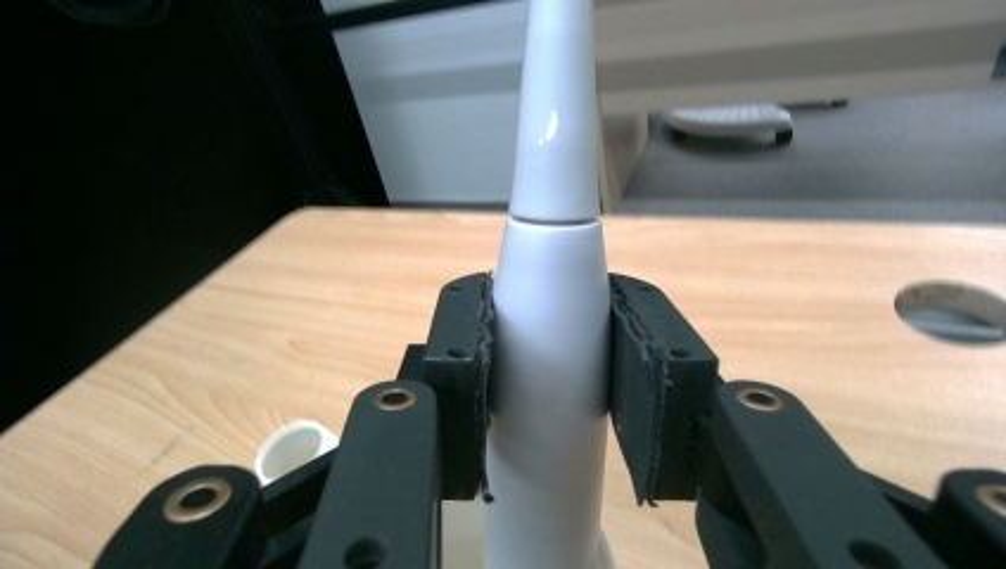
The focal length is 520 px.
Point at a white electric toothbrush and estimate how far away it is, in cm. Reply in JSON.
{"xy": [549, 290], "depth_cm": 8.8}
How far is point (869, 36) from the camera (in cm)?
100.9
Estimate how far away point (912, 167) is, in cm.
138.4
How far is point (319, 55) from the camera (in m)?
1.285
